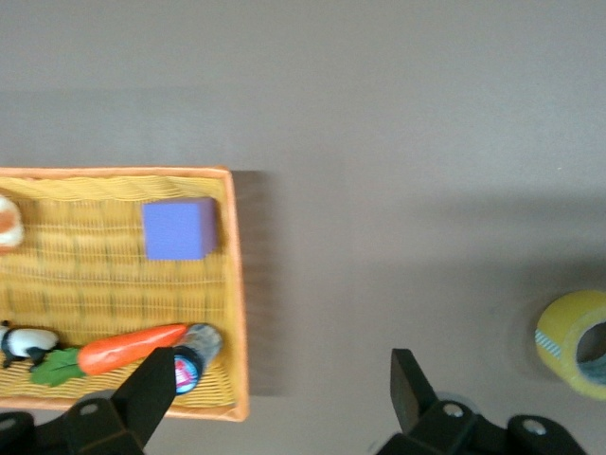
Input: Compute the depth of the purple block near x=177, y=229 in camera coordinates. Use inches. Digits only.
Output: 15.0
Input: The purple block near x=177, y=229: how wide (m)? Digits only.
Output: 0.074
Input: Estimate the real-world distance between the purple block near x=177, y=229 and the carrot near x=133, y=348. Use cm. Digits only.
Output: 17.4
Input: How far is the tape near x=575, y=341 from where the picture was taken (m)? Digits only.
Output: 0.382
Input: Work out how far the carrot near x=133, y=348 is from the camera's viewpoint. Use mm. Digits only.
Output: 443
